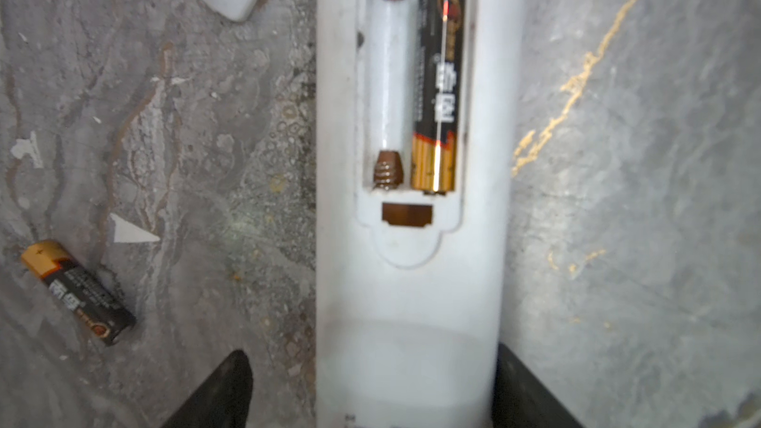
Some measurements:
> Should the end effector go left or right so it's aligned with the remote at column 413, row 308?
The answer is right.
